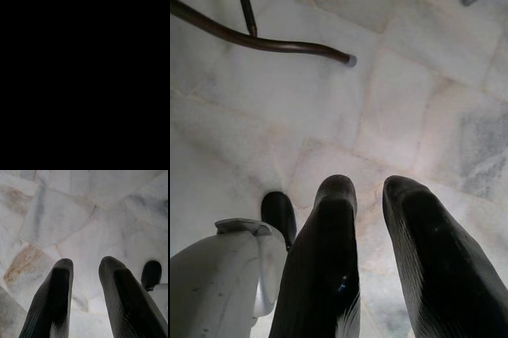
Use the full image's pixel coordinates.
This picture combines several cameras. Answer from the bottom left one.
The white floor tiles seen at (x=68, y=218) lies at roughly 71 centimetres from the camera.
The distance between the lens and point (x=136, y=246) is 63 centimetres.
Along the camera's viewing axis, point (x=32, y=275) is 75 centimetres out.
